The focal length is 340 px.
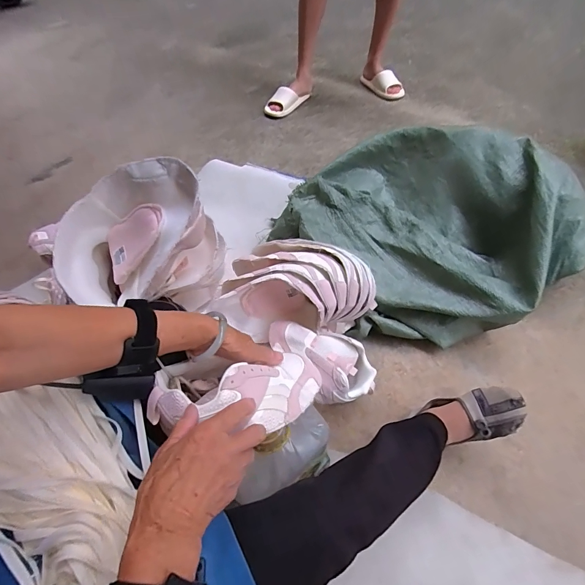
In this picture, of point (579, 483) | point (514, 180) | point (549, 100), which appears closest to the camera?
point (579, 483)

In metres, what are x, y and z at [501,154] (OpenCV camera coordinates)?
(0.478, -0.316, 0.784)

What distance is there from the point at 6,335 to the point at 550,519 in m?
0.87

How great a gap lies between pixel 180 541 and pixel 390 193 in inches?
34.89

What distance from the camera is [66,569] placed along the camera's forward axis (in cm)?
29.0

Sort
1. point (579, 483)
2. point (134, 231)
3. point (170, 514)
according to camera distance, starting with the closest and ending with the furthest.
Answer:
point (170, 514) → point (134, 231) → point (579, 483)

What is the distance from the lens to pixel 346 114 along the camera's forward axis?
152.2 cm

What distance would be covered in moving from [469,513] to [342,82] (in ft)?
5.92

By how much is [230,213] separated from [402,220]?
1.753 feet

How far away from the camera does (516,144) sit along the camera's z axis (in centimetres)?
77.0

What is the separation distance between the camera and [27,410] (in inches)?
14.09

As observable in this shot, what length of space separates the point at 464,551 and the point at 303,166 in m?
1.16

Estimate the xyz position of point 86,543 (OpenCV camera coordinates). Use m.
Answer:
(-0.175, 0.213, 0.291)

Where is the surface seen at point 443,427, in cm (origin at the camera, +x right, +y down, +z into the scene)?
(27.1, 24.1, 61.3)

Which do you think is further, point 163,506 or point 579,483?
point 579,483

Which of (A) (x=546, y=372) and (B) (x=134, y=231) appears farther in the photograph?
(A) (x=546, y=372)

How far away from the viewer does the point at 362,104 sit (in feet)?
5.09

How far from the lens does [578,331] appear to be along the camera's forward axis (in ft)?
2.77

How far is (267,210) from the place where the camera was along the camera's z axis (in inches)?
43.41

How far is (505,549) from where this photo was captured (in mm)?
595

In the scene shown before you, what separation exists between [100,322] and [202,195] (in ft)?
2.82

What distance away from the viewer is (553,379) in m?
0.77

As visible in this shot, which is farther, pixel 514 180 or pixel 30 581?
pixel 514 180
